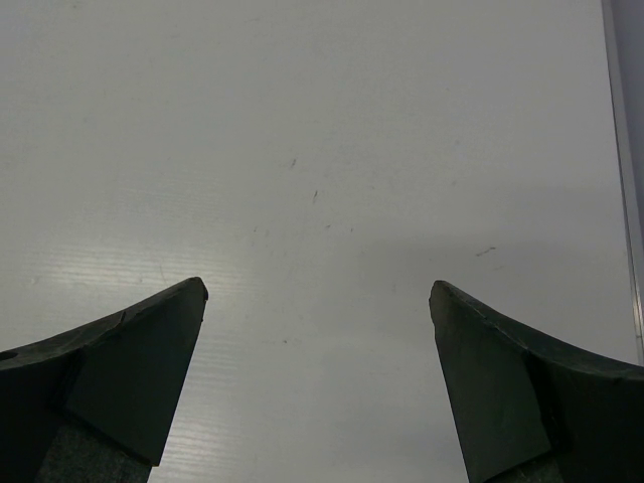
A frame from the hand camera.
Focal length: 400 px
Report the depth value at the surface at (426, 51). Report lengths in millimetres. 374 millimetres
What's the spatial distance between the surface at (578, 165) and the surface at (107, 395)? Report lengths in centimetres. 38.7 centimetres
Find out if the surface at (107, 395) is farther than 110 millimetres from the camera nope
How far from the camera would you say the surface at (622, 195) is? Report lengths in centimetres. 34.2 centimetres
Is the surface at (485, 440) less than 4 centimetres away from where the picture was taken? nope
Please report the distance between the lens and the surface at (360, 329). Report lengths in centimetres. 31.3 centimetres
